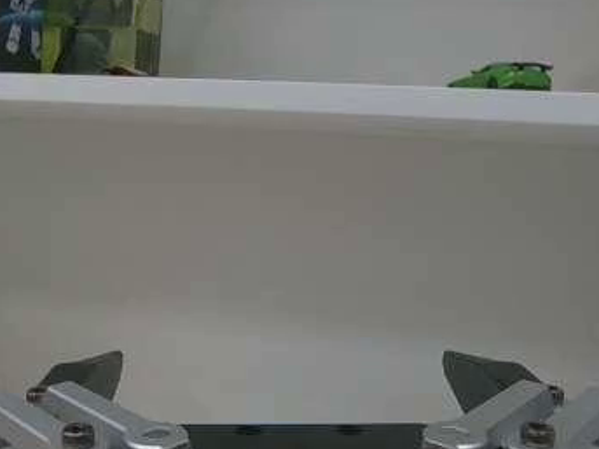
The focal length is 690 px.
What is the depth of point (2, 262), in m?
0.728
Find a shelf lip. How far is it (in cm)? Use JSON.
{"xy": [598, 117], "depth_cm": 37.6}
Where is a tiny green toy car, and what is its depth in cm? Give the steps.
Position in the image: (496, 75)
Edge pixels: (468, 76), (549, 76)
Span in the image = 549 - 468 = 81 px
Real span: about 4.9 cm
Depth = focal length * real span / span in the image = 690 * 4.9 / 81 = 41.7 cm
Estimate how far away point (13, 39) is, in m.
0.534
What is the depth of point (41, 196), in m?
0.714
